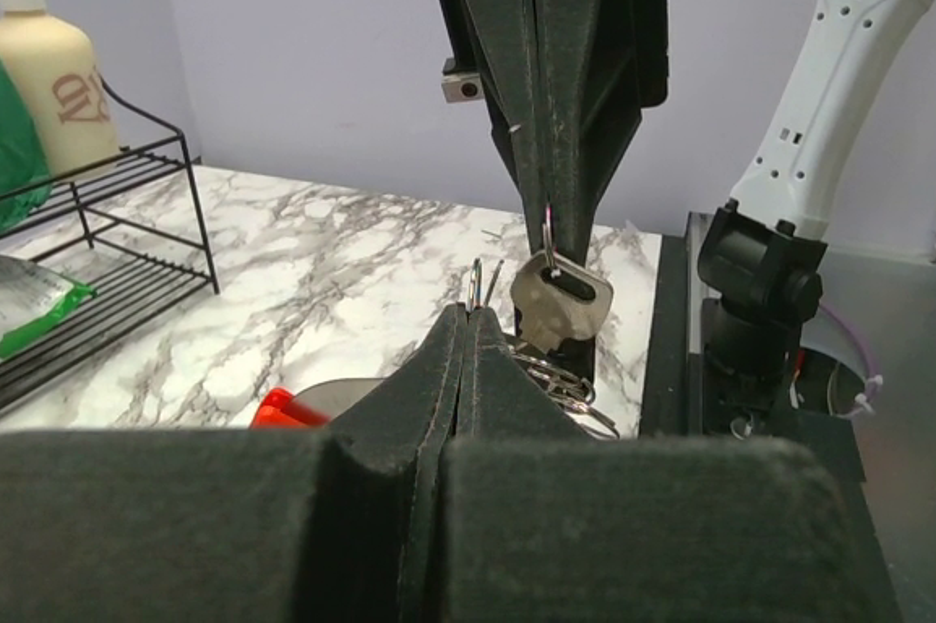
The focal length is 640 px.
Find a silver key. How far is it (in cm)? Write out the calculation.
Position in the image: (555, 313)
Endpoints: (514, 282), (599, 330)
Apparent size = √((599 - 514)² + (330 - 282)²) = 98 px
Physical size ≈ 2.4 cm
Distance = focal length · physical size / apparent size = 640 · 2.4 / 98 = 15.7 cm
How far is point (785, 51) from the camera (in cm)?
70.9
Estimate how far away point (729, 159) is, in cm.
78.2
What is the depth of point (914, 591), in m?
0.378
